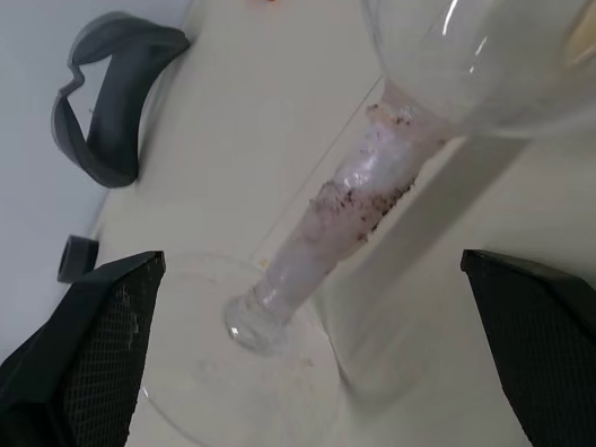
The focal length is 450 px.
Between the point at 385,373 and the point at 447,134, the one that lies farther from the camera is the point at 385,373.
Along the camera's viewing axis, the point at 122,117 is 45 centimetres out.
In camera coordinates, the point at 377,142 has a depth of 10 centimetres.
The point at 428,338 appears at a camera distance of 12 centimetres.
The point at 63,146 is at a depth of 39 centimetres.
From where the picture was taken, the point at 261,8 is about 30 centimetres away.
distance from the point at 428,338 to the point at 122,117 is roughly 42 centimetres
